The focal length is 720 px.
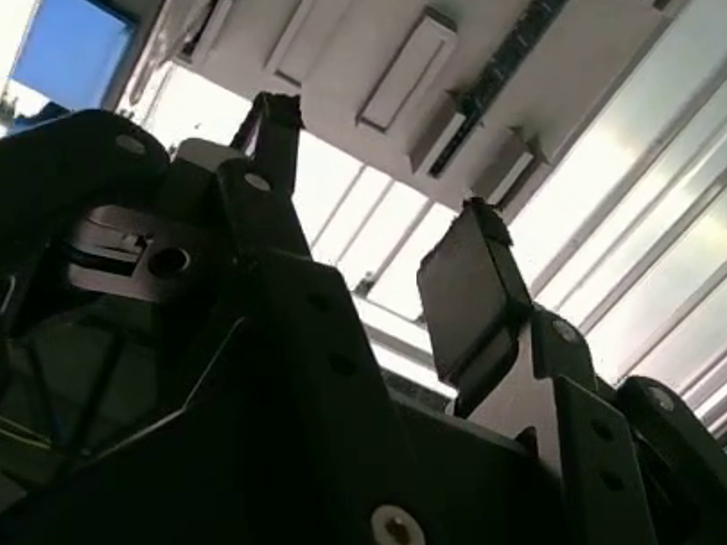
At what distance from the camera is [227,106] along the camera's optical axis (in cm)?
32.8

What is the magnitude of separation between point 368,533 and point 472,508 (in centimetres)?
2.3

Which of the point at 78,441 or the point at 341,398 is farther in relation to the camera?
the point at 78,441

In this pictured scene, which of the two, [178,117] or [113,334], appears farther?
[113,334]

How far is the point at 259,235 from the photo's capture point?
99 mm

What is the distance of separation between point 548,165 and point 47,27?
22.5 cm

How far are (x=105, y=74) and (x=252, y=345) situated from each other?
0.10 meters

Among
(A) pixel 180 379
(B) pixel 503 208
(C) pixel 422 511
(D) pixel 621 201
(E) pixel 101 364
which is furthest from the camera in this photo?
(E) pixel 101 364

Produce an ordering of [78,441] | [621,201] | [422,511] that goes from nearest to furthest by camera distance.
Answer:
[422,511] → [621,201] → [78,441]

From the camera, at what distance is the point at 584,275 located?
38.6 centimetres

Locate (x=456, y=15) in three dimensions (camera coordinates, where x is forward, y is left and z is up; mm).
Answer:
(300, -40, 110)

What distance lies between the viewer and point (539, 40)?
0.28m

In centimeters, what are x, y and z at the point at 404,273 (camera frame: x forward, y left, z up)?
(38.4, -2.2, 0.0)

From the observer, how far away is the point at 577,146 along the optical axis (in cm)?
34.5

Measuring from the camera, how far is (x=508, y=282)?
13.1cm

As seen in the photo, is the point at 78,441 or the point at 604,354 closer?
the point at 604,354

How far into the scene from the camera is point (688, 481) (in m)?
0.11

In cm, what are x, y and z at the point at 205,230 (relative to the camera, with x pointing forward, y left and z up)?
(10.3, 2.3, 0.6)

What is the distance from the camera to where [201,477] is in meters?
0.07

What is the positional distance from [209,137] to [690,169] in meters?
0.23

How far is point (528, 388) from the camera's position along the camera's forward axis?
10.8 centimetres

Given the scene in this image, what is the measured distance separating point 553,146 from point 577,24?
0.06m

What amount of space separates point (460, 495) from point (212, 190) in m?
0.06
